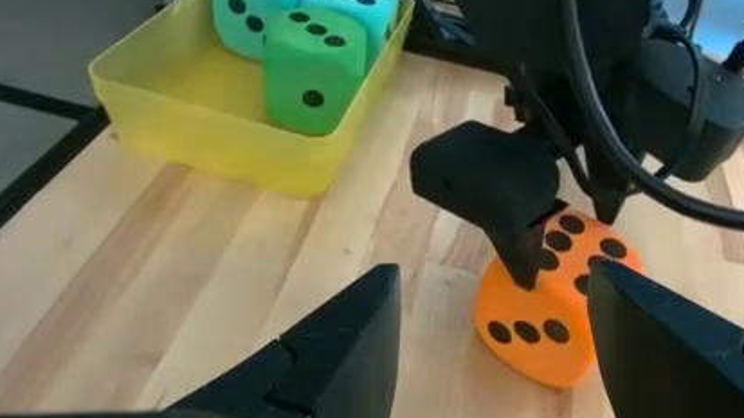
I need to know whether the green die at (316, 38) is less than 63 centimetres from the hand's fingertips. Yes
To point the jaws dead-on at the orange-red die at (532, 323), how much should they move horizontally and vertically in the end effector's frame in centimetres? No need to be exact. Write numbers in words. Right four centimetres; down thirteen centimetres
